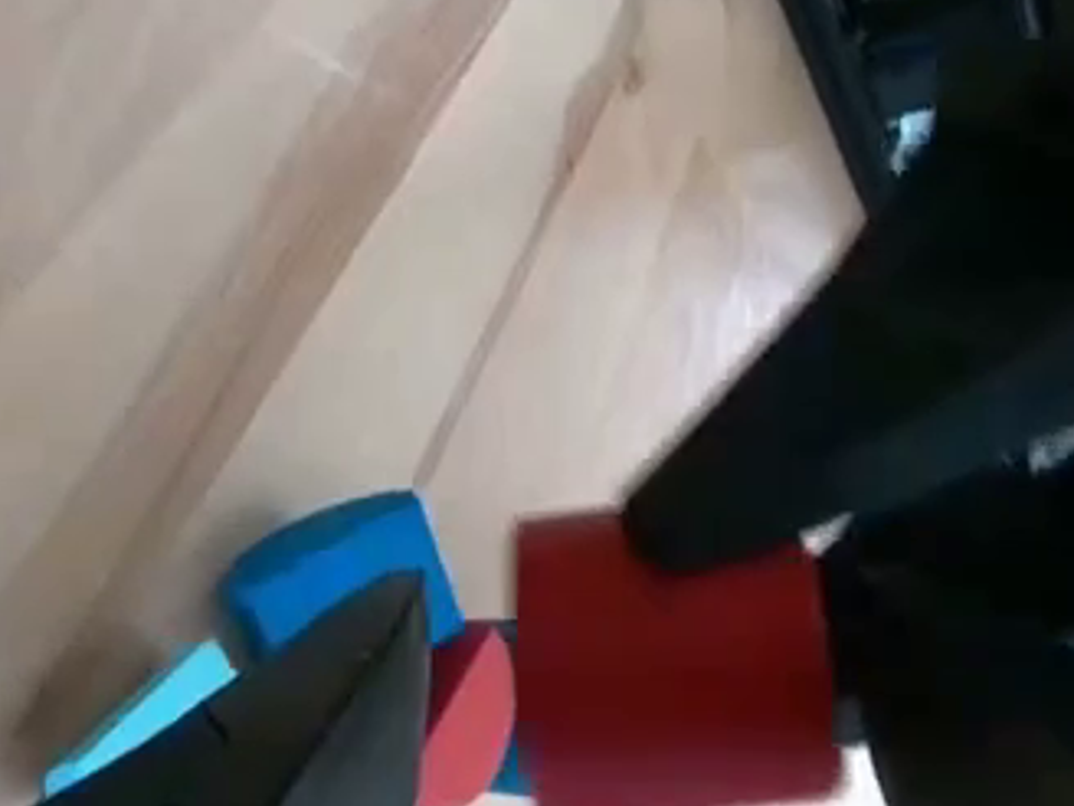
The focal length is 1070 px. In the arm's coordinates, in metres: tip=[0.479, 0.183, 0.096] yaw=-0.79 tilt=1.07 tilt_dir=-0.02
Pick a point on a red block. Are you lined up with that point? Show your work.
Red block: pixel (672, 663)
Where the gripper would land, going straight down: (625, 604)
Offset right in the picture ≈ -0.004 m
Offset up in the picture ≈ -0.006 m
Picture right, in the arm's axes = (cos(yaw), sin(yaw)) = (cos(-0.79), sin(-0.79)) = (0.704, -0.710)
Picture up, in the arm's axes = (-sin(yaw), cos(yaw)) = (0.710, 0.704)
Move = offset right × picture right + offset up × picture up = -0.004 × (0.704, -0.710) + (-0.006) × (0.710, 0.704) = (-0.007, -0.001) m
Goal = tip + move = (0.479, 0.183) + (-0.007, -0.001) = (0.472, 0.182) m
Distance to move = √((-0.007)² + (-0.001)²) = 0.007 m
Lined up (within 0.02 m)? 0.007 < 0.02, so yes
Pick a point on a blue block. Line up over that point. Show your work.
Blue block: pixel (361, 538)
Where the gripper would land, going straight down: (625, 604)
Offset right in the picture ≈ 0.041 m (measured parallel to the ground, though from here the point appears left of the landing spot)
Offset up in the picture ≈ 0.023 m
Picture right, in the arm's axes = (cos(yaw), sin(yaw)) = (cos(-0.79), sin(-0.79)) = (0.704, -0.710)
Picture up, in the arm's axes = (-sin(yaw), cos(yaw)) = (0.710, 0.704)
Move = offset right × picture right + offset up × picture up = 0.041 × (0.704, -0.710) + 0.023 × (0.710, 0.704) = (0.045, -0.013) m
Goal = tip + move = (0.479, 0.183) + (0.045, -0.013) = (0.524, 0.170) m
Distance to move = √(0.045² + (-0.013)²) = 0.047 m
Lined up already (within 0.02 m)? 0.047 ≥ 0.02, so no
